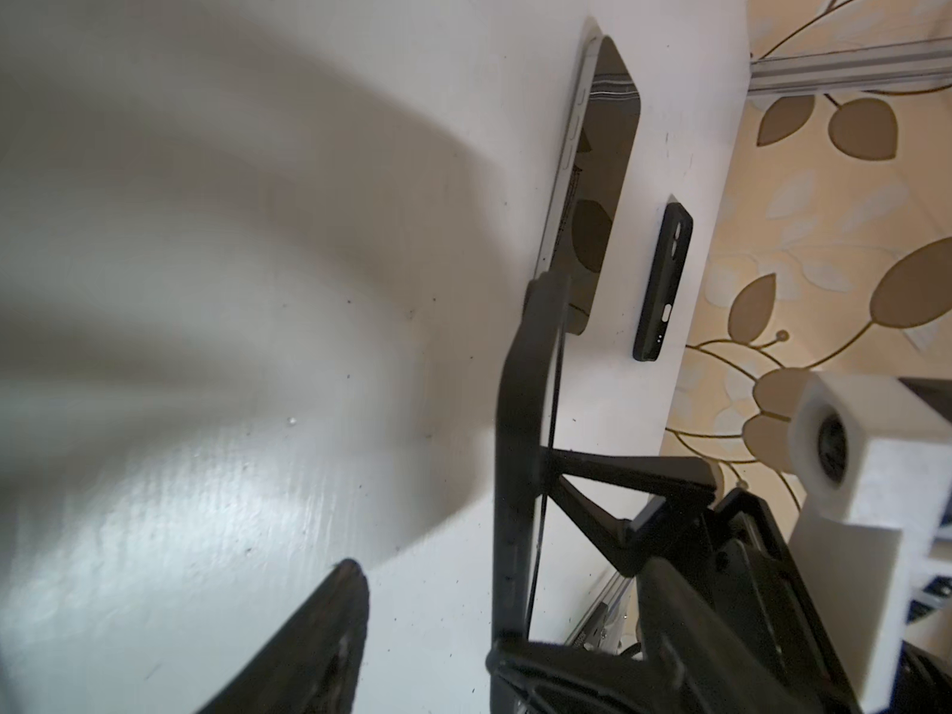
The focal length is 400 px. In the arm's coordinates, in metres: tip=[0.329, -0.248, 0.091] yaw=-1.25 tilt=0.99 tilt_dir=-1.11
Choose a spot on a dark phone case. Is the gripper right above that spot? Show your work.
Dark phone case: at (672, 246)
Where the gripper would land: (313, 474)
Gap right in the picture ~ 0.401 m
Gap up in the picture ~ 0.036 m
Picture right, in the arm's axes = (cos(yaw), sin(yaw)) = (cos(-1.25), sin(-1.25)) = (0.315, -0.949)
Picture up, in the arm's axes = (-sin(yaw), cos(yaw)) = (0.949, 0.315)
Move = gap right * picture right + gap up * picture up = 0.401 * (0.315, -0.949) + 0.036 * (0.949, 0.315) = (0.160, -0.369) m
Target = tip + move = (0.329, -0.248) + (0.160, -0.369) = (0.489, -0.617) m
Distance to move = sqrt(0.160**2 + (-0.369)**2) = 0.402 m
Lined up (within 0.02 m)? 0.402 >= 0.02, so no
